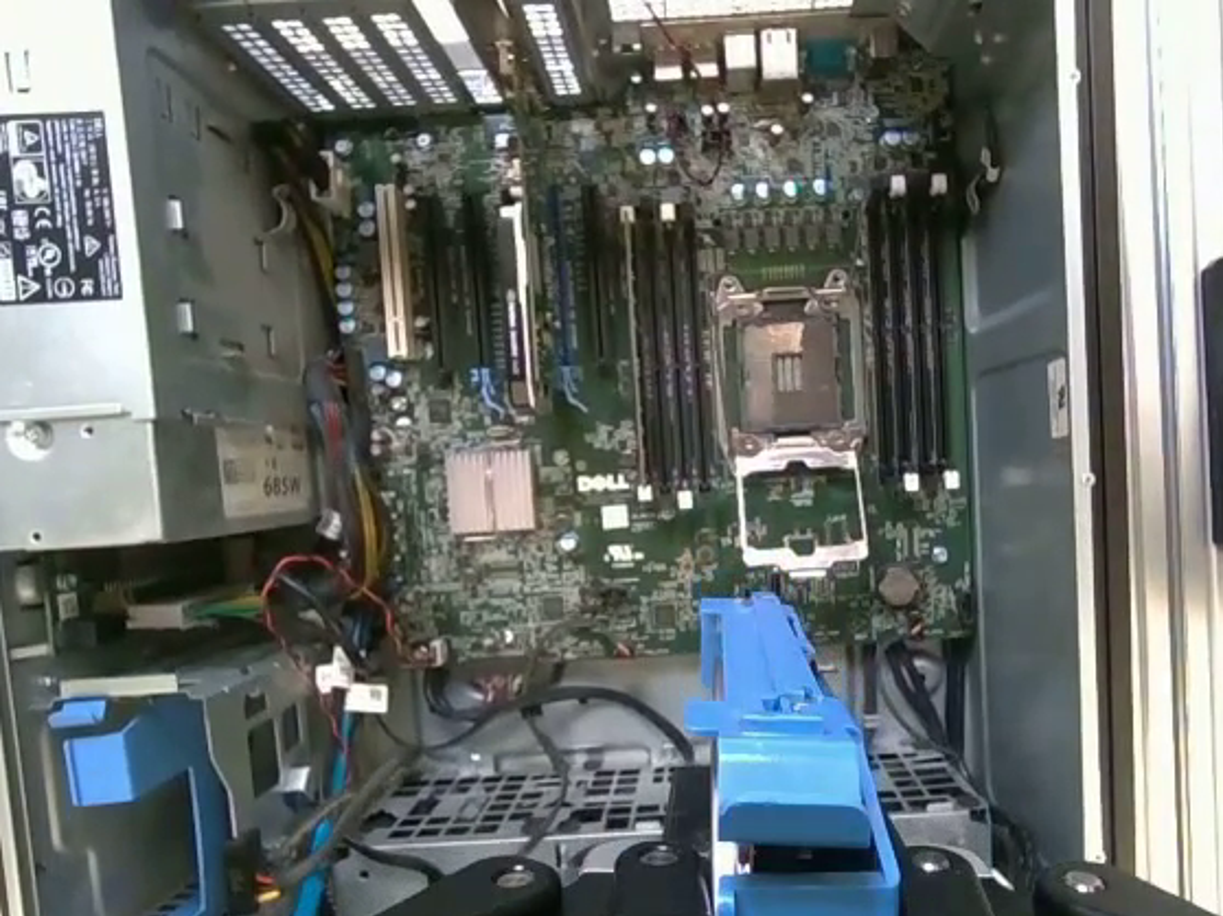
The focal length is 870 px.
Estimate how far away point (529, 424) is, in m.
0.456
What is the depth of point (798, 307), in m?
0.451
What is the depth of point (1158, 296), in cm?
48.0
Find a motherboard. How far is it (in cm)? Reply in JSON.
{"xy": [649, 327], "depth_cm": 44.9}
